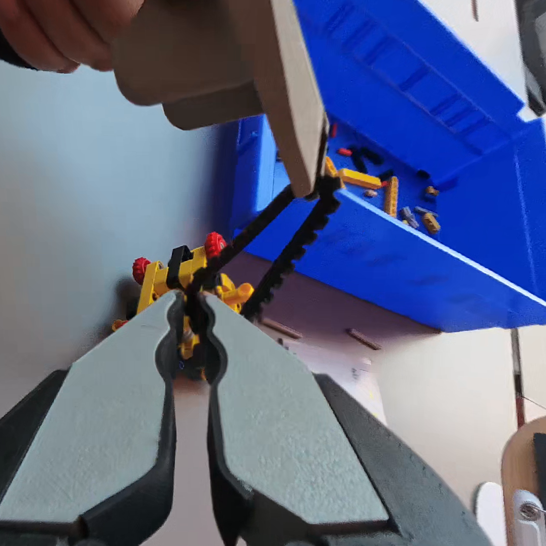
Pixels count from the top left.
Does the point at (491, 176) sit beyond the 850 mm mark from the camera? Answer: nope
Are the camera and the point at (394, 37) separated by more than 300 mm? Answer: yep
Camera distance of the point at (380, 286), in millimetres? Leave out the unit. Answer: 352
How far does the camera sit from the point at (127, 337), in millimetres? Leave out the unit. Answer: 101
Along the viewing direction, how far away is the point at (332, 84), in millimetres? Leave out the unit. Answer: 419
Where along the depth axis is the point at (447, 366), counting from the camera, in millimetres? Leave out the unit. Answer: 439
